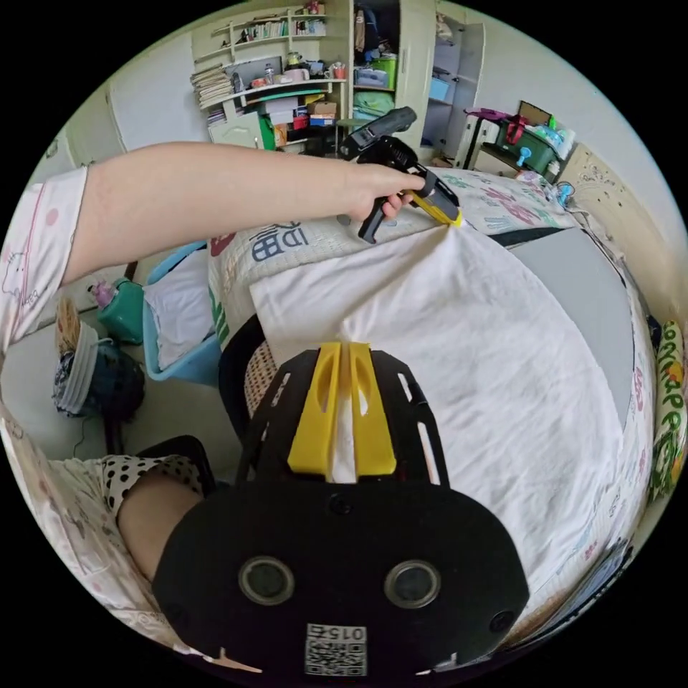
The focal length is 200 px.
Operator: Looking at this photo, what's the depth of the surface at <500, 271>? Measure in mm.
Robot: It's 487 mm away.
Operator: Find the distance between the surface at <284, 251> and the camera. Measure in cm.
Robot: About 59.3 cm.
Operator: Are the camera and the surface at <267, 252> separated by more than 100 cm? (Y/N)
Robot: N.
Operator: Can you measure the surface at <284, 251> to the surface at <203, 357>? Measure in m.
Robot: They're about 0.868 m apart.
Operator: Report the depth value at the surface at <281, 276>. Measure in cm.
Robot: The depth is 52.7 cm.
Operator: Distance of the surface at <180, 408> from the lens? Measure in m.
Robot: Depth: 1.466 m.
